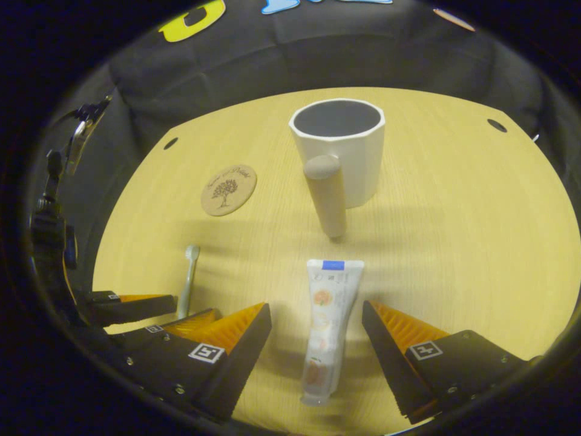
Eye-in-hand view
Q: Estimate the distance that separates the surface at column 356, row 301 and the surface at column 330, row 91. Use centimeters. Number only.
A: 46.2
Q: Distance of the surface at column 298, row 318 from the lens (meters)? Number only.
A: 0.160
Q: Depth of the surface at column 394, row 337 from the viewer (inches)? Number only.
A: 3.1
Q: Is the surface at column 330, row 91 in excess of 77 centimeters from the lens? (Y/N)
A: N
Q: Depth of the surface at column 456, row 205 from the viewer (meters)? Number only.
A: 0.158
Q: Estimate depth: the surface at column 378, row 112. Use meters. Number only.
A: 0.129
